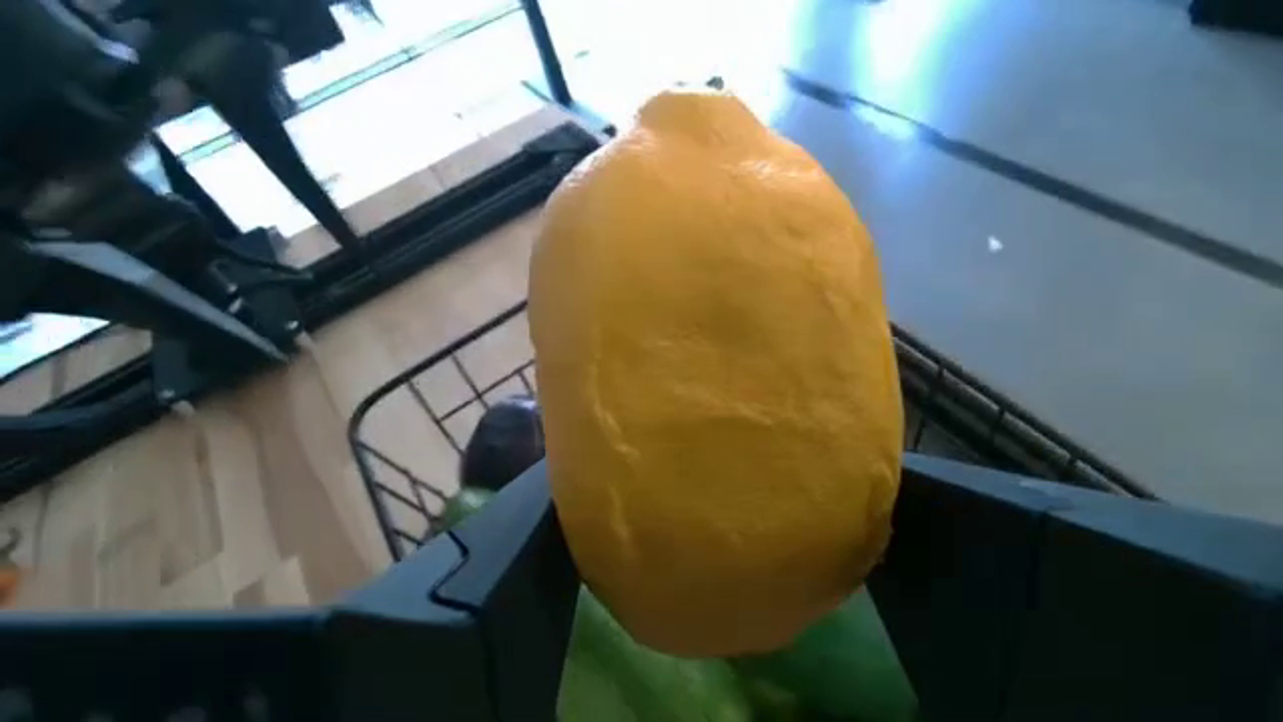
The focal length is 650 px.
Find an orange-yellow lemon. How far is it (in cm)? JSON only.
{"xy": [714, 362], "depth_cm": 7.7}
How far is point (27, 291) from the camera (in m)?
0.204
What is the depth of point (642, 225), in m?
0.078
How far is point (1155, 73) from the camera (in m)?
1.990
